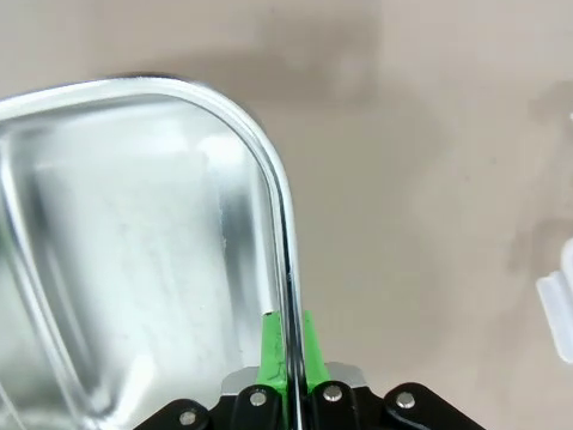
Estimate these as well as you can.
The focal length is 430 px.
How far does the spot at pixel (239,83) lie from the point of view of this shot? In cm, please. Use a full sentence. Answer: In camera coordinates, the spot at pixel (239,83) has a depth of 30.2 cm.
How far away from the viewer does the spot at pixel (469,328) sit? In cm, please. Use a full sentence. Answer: The range from the camera to the spot at pixel (469,328) is 34.8 cm.
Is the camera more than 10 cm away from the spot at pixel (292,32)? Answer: Yes
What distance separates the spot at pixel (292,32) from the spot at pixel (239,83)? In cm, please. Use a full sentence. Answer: Measured in 3D, the distance from the spot at pixel (292,32) to the spot at pixel (239,83) is 5.2 cm.
